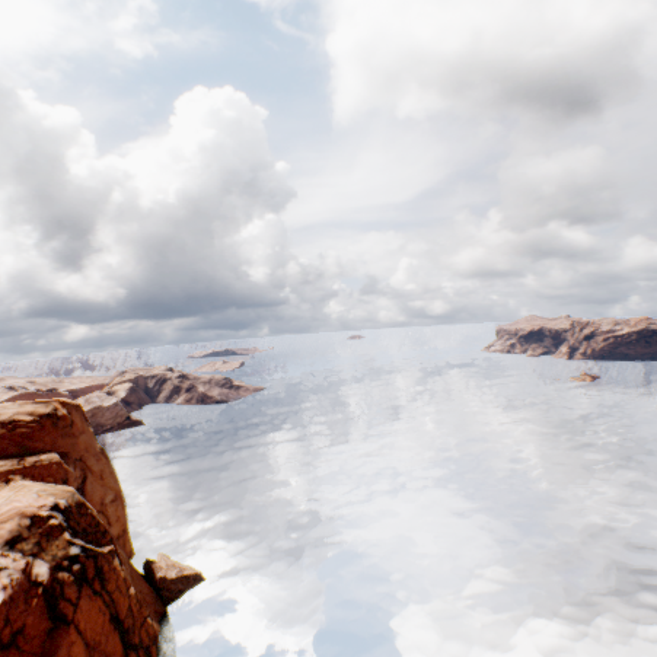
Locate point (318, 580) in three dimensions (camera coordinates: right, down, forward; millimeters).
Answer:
(-1099, 25378, 48062)

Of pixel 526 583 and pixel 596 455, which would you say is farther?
pixel 596 455

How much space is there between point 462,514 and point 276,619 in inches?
1106

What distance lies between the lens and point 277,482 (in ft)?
248

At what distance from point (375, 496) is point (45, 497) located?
45.7m

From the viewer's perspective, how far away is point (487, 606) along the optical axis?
42453 mm

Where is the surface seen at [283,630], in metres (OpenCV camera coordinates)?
(-3.94, 25.89, 41.07)

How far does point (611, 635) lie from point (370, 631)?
18.8 metres

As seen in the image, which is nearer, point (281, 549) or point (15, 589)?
point (15, 589)

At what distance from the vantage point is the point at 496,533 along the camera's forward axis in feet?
180

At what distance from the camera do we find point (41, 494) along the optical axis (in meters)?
32.7

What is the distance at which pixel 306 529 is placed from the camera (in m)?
59.1

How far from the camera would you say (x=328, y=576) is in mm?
48741

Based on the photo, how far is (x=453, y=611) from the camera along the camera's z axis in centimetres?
4217

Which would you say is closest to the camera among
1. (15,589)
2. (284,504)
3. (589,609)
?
(15,589)

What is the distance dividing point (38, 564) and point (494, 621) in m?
35.2

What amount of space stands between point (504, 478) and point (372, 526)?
79.6ft

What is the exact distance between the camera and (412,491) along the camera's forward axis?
68489 mm

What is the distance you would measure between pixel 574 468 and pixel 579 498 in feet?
38.6

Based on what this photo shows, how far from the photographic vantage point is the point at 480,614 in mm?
41559

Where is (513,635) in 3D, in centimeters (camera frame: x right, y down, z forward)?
(1476, 2457, 3872)

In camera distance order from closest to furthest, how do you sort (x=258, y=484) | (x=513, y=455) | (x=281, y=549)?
(x=281, y=549) < (x=258, y=484) < (x=513, y=455)

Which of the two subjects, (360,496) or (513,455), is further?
(513,455)
